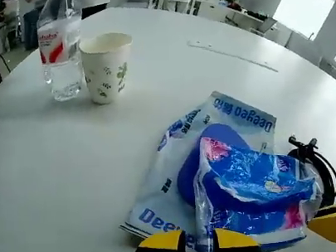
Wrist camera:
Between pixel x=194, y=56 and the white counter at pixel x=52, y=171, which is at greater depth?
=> pixel x=194, y=56
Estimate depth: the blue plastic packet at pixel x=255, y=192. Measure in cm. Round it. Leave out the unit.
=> 13
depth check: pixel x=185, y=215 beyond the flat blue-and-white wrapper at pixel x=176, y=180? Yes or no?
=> no
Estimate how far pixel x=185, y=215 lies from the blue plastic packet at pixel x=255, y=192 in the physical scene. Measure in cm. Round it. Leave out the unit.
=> 7
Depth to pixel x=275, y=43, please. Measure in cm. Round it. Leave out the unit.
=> 87
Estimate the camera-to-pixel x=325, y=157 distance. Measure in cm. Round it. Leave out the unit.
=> 22
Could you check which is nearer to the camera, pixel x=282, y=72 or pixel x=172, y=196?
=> pixel x=172, y=196
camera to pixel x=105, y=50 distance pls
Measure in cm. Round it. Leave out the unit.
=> 21
